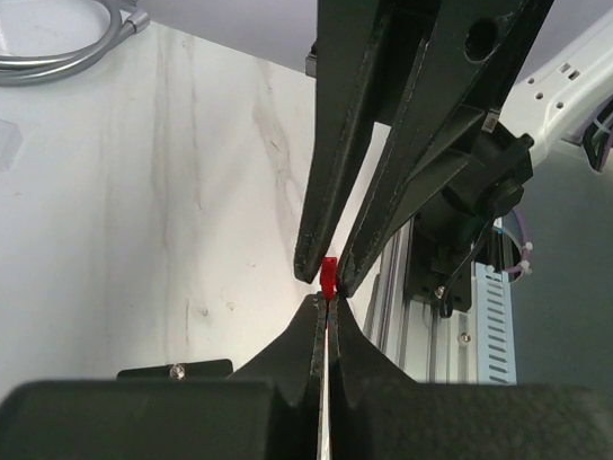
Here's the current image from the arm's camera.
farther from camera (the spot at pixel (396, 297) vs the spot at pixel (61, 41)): The spot at pixel (61, 41).
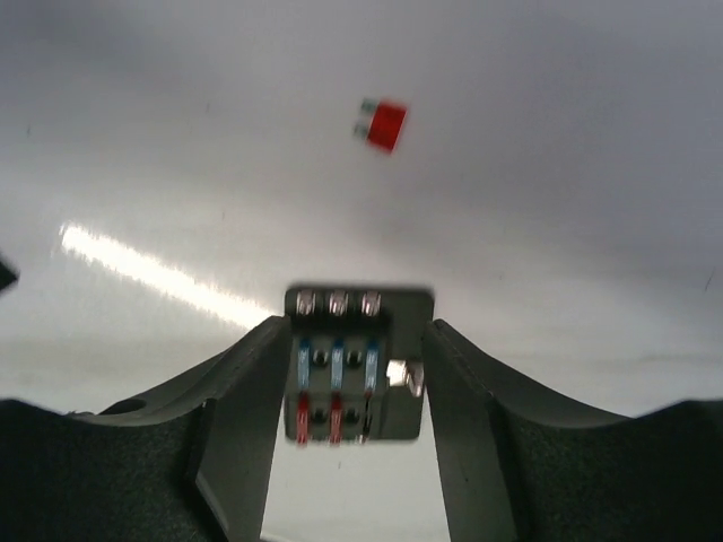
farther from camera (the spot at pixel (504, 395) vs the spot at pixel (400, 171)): The spot at pixel (400, 171).
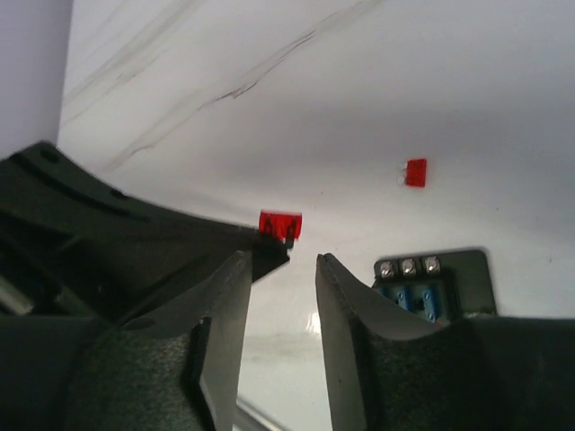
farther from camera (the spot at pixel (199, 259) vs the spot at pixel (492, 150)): The spot at pixel (492, 150).
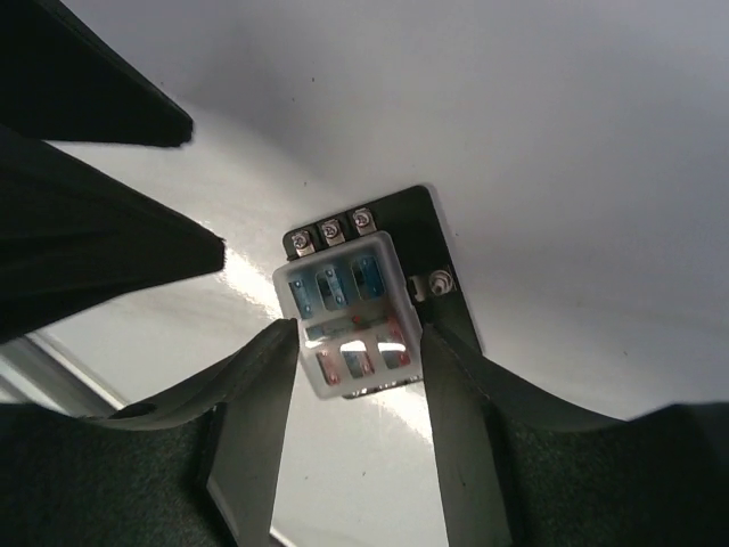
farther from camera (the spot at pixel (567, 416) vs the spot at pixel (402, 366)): The spot at pixel (402, 366).
